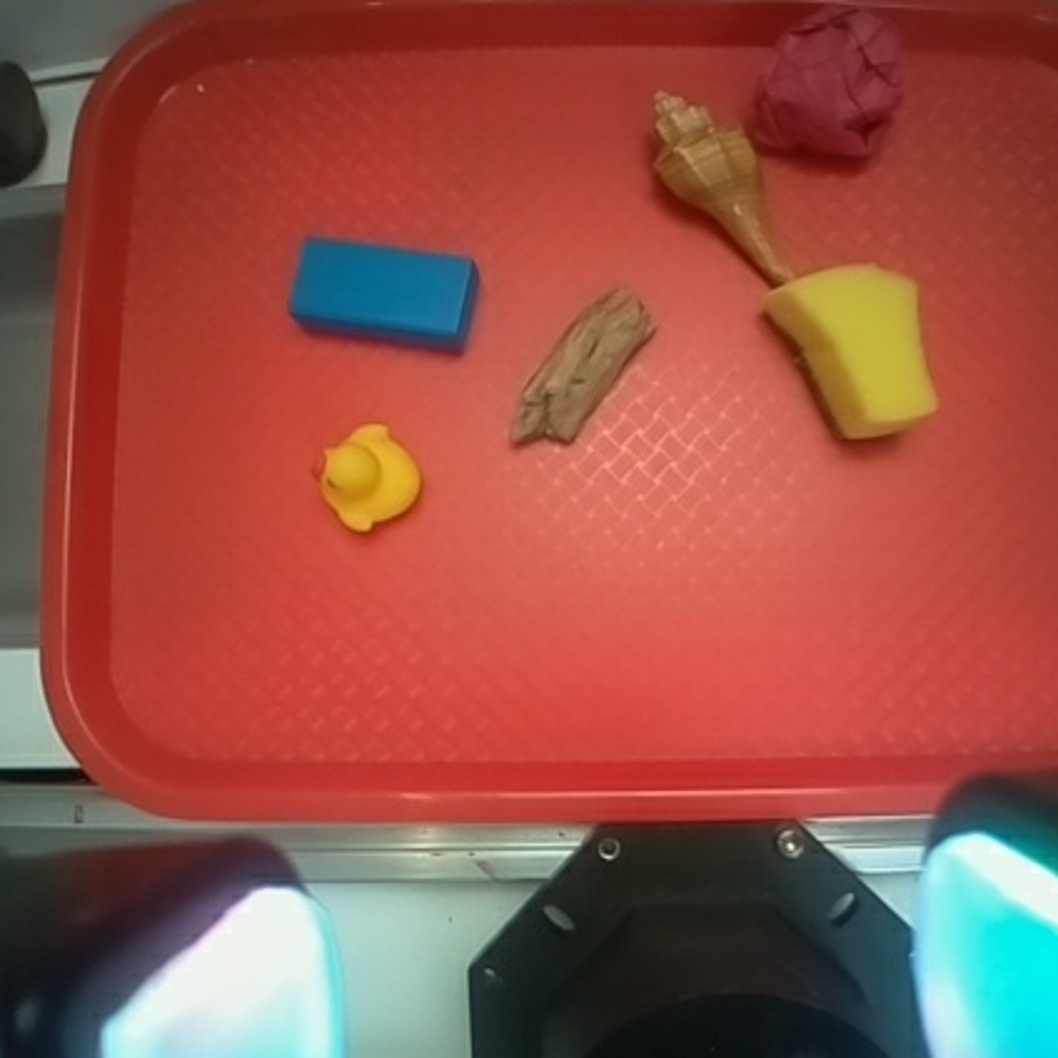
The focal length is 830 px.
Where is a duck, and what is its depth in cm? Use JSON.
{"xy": [368, 480], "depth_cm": 26.6}
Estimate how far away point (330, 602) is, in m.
0.281
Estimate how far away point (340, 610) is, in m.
0.281
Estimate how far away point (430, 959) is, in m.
0.281
